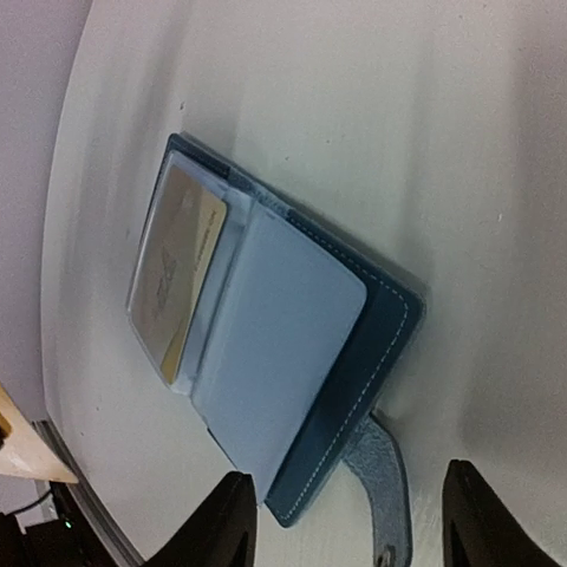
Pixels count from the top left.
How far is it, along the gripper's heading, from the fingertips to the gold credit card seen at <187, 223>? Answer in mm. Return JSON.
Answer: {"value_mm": 93}
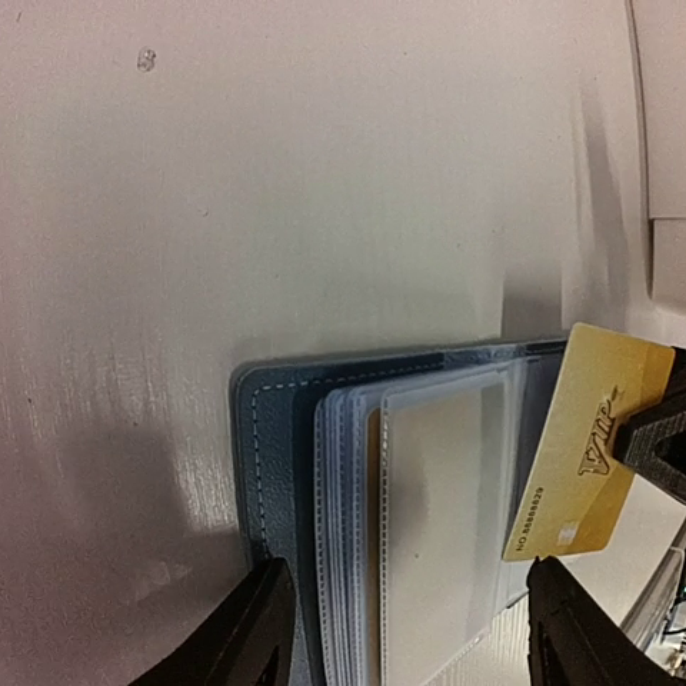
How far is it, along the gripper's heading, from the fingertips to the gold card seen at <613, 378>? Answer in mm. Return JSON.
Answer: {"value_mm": 69}
